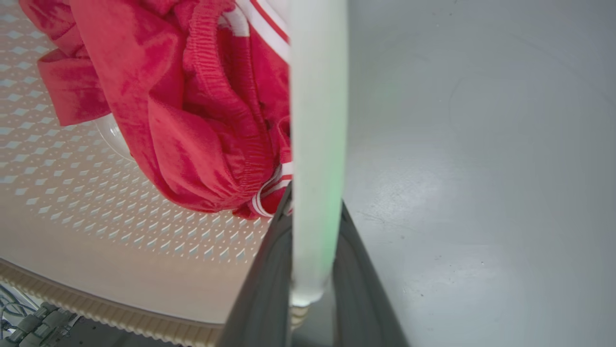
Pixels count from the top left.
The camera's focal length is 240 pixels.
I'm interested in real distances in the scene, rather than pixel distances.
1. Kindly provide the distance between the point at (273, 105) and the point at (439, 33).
Going straight from the point at (273, 105) to the point at (439, 33) covers 14.0 centimetres.
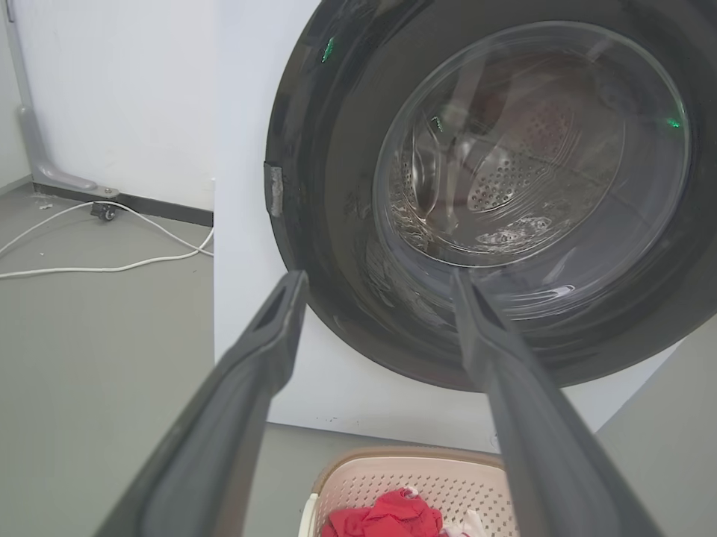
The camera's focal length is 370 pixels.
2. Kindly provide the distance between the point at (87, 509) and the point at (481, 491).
Going straight from the point at (87, 509) to the point at (481, 491) covers 52.9 centimetres.
